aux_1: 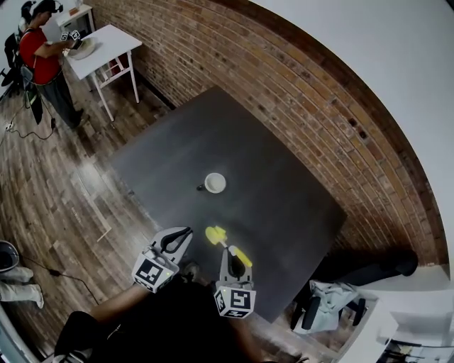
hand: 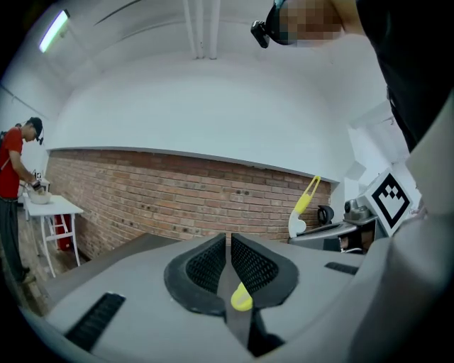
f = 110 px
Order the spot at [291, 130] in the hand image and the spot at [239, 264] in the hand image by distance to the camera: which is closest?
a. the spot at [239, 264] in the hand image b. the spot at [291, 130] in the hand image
a. the spot at [239, 264] in the hand image
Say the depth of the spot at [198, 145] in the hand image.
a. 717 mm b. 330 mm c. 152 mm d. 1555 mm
a. 717 mm
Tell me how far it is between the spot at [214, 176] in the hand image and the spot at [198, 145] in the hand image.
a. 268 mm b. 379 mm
a. 268 mm
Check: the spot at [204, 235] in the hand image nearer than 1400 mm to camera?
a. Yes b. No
a. Yes
